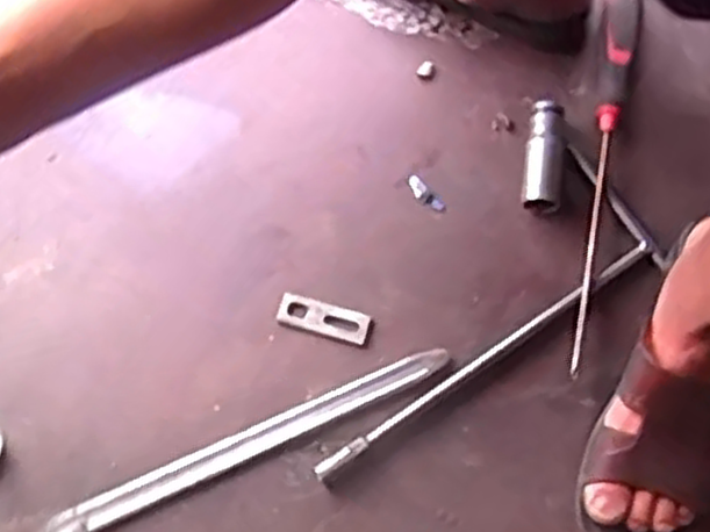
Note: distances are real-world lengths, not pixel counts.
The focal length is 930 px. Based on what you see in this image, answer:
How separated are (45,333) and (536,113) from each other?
0.378 m

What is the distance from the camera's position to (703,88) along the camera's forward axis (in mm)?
694

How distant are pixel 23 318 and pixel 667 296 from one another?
0.430m

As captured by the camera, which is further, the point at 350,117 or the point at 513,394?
the point at 350,117

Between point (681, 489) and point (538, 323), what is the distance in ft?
0.464

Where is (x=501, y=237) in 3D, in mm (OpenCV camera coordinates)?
(105, -20, 663)

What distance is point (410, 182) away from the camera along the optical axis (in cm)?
67.2

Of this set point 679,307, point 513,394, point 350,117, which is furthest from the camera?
point 350,117

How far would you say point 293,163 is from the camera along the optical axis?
0.680 m

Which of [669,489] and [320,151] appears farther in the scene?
[320,151]

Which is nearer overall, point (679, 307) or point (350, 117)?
point (679, 307)

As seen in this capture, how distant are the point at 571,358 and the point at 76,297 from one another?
1.132 feet

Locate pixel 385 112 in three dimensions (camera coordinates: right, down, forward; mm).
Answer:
(23, -115, 693)

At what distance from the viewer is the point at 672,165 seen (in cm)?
67.2

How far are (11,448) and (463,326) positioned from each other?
0.311m

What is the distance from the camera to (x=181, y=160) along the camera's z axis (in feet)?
2.254

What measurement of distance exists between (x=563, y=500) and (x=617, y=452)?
5.6cm

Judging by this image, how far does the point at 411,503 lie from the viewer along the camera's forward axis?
61.1 centimetres

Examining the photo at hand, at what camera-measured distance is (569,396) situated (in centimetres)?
62.5

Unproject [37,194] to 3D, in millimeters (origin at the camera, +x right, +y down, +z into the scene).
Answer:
(-224, -50, 667)

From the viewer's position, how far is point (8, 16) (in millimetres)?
393

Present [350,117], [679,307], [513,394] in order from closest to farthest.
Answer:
1. [679,307]
2. [513,394]
3. [350,117]

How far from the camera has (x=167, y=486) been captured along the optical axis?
609 millimetres
